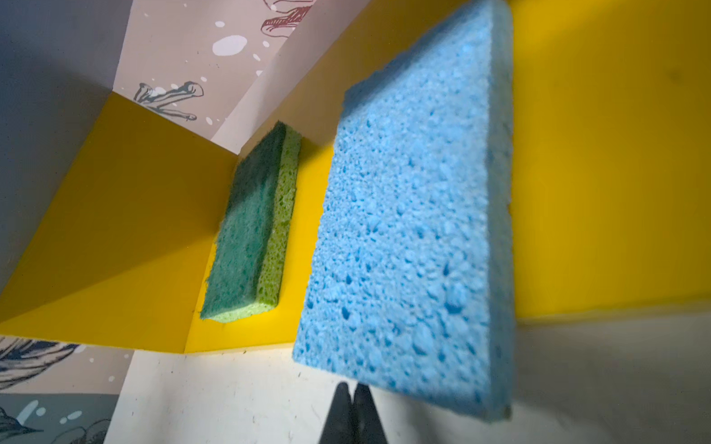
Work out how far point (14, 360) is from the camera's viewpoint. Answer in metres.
About 0.437 m from the camera.
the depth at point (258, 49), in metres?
That's 0.462 m.
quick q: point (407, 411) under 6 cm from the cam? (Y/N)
N
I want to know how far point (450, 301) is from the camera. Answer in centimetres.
It's about 7.5 cm away.
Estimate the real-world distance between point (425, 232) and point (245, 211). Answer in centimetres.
About 14.0 cm.
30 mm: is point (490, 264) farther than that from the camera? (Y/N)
Y
